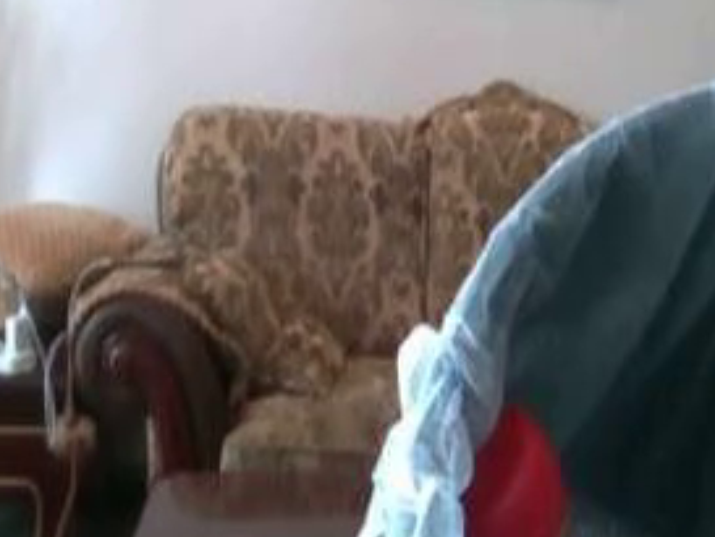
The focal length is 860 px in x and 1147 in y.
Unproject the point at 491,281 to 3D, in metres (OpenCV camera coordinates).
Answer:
(0.034, 0.003, 0.218)

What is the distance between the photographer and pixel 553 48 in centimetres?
275.8

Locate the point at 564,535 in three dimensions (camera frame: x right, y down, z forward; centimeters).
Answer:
(5.7, 5.5, 23.1)

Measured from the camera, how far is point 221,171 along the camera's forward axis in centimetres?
239.6

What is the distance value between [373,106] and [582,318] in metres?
2.508

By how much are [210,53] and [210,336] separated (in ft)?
3.263

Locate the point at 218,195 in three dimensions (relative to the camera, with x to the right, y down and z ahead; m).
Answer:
(-0.389, -0.153, 2.391)

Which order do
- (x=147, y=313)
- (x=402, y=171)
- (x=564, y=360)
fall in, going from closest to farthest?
1. (x=564, y=360)
2. (x=147, y=313)
3. (x=402, y=171)

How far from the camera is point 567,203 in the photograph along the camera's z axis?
9.24 inches

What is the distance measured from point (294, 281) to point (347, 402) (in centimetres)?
51.9

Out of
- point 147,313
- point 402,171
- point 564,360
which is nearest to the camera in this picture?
point 564,360

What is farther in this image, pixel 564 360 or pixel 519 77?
pixel 519 77

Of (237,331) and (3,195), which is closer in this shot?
(237,331)

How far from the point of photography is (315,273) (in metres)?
2.393

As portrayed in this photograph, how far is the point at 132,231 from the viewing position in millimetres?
2418

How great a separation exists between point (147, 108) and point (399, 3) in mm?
829

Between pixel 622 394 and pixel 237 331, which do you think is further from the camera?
pixel 237 331

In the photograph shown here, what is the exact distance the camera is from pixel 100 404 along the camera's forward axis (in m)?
1.841

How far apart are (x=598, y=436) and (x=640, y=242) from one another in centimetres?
4.7

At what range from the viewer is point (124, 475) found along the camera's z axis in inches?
76.17

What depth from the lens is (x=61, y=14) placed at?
2622 mm

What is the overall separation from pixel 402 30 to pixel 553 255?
2541 millimetres

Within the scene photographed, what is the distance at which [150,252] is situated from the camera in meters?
2.224
